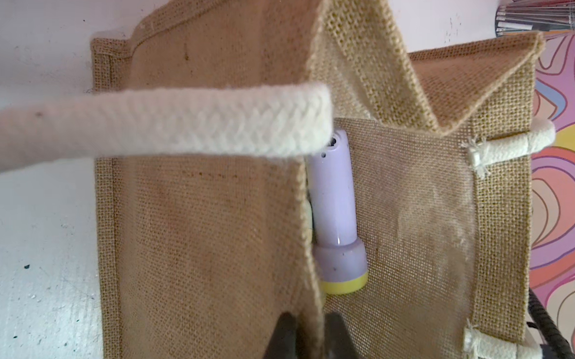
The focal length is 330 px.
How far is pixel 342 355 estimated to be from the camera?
3.07 inches

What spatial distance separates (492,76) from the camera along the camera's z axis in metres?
0.136

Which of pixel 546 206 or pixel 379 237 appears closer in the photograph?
pixel 379 237

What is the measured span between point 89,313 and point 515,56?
12.63 inches

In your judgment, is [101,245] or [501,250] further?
[101,245]

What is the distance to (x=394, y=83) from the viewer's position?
4.18 inches

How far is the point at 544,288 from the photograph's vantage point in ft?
2.363

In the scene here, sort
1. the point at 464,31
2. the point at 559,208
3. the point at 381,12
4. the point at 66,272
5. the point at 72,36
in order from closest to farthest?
the point at 381,12 → the point at 72,36 → the point at 66,272 → the point at 464,31 → the point at 559,208

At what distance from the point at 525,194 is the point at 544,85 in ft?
2.418

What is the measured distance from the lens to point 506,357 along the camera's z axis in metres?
0.203

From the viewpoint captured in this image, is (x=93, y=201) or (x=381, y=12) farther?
(x=93, y=201)

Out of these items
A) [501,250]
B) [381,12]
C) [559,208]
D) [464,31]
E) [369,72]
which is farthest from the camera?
[559,208]

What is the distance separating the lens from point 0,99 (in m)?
0.215

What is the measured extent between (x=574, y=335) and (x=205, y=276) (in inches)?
34.26

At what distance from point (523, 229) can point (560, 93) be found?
0.725 m

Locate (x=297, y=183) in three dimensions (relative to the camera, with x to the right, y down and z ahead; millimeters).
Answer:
(3, 1, 89)

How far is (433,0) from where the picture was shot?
0.512 m

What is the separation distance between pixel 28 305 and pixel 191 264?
0.516 ft

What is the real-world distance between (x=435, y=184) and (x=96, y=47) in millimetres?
261

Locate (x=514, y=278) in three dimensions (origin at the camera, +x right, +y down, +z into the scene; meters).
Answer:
(0.142, 0.057, 0.200)

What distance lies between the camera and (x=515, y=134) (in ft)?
0.568

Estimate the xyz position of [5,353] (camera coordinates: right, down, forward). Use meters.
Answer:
(-0.186, 0.107, 0.239)

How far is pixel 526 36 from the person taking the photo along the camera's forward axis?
0.490 feet
